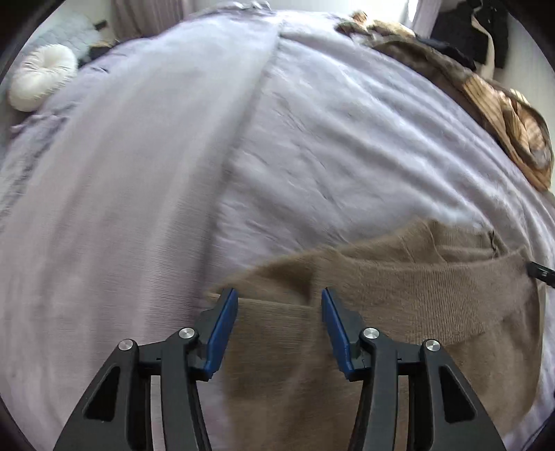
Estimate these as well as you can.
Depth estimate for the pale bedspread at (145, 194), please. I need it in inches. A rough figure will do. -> 6 in.
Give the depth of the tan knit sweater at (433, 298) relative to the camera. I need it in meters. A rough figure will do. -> 0.12 m.
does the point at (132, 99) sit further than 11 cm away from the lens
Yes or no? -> Yes.
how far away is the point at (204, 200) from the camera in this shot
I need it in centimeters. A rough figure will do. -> 17 cm.
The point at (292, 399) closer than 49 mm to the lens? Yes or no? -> No.
